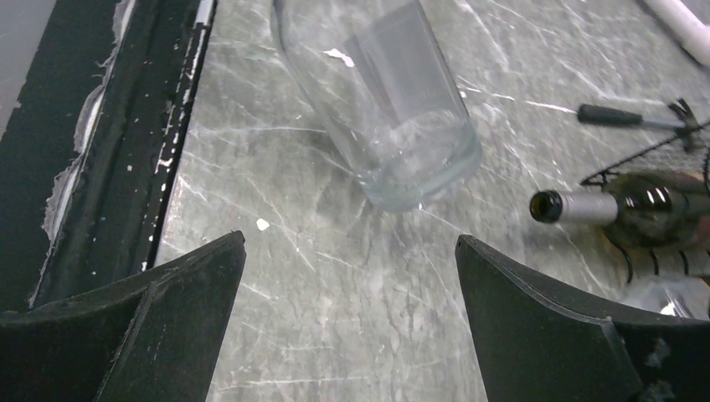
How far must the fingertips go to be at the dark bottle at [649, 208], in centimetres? 30.4 cm away.
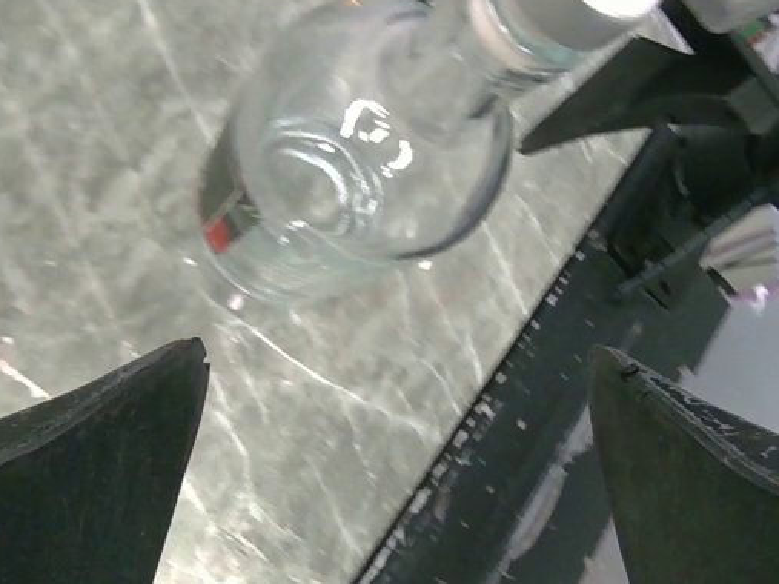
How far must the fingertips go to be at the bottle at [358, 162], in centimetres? 7.1 cm away.
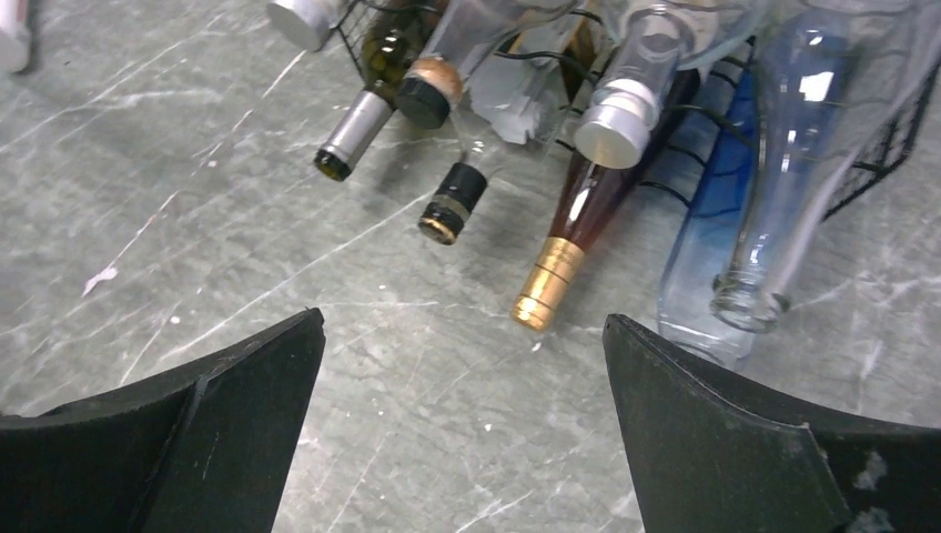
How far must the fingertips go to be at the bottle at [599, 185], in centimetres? 22.3 cm away.
